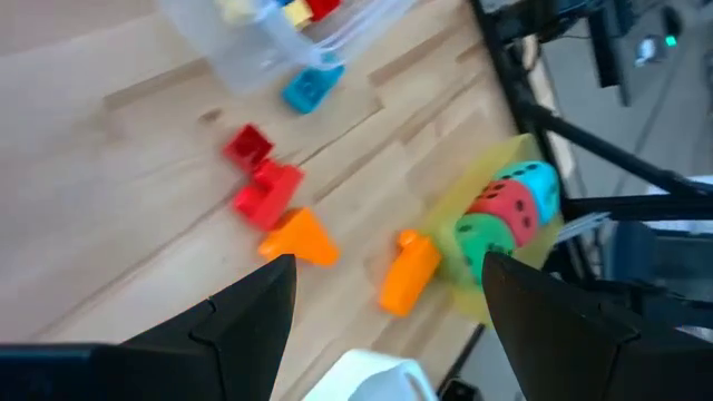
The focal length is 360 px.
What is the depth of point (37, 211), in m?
0.25
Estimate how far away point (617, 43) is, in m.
0.86
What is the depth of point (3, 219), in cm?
23.7
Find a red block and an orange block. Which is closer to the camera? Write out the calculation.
Red block: pixel (261, 201), depth ≈ 32.4 cm
Orange block: pixel (414, 265), depth ≈ 43.5 cm
Depths: 32.4 < 43.5
Closer: red block
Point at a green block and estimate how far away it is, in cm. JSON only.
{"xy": [484, 235], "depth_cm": 45.0}
